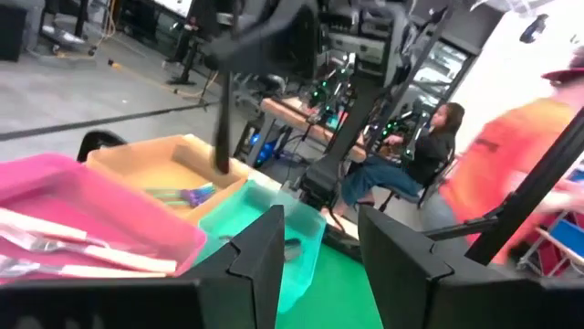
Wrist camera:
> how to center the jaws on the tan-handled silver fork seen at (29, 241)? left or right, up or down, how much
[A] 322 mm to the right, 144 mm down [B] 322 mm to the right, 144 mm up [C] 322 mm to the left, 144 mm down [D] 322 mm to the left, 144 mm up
C
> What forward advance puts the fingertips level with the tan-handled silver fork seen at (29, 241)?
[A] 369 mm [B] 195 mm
B
